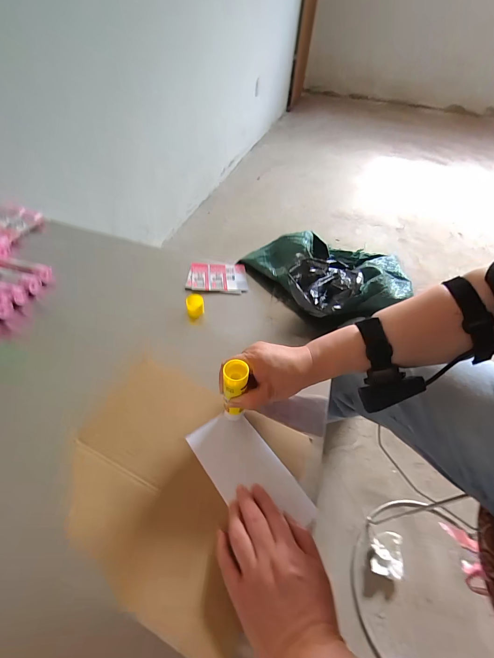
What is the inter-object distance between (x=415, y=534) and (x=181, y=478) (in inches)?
29.00

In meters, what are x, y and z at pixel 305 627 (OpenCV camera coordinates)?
(0.049, 0.253, 0.247)

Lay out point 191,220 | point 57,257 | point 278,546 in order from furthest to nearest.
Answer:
point 191,220
point 57,257
point 278,546

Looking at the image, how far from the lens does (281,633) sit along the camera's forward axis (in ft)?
0.816

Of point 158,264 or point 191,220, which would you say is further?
point 191,220

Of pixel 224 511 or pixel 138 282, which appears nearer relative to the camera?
pixel 224 511

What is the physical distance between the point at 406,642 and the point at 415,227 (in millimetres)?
2007

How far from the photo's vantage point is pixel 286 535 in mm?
298

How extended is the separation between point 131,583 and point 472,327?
0.432 meters

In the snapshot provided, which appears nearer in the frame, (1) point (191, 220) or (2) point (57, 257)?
(2) point (57, 257)

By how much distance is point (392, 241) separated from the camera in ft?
5.973

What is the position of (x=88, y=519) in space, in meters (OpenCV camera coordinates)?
(-0.169, 0.203, 0.311)

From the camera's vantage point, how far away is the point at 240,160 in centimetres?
241.2

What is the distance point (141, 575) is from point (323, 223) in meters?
2.107

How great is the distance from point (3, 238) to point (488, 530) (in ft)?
3.111

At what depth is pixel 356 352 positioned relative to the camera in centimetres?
34.7

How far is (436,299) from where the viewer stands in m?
0.327

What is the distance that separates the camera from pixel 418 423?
0.415 m

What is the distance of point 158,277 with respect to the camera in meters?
0.740

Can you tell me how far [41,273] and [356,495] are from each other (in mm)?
925

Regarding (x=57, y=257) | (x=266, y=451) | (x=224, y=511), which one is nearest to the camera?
(x=224, y=511)

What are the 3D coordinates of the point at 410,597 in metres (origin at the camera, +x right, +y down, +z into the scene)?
(0.373, 0.614, 0.666)

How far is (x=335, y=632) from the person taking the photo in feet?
0.816
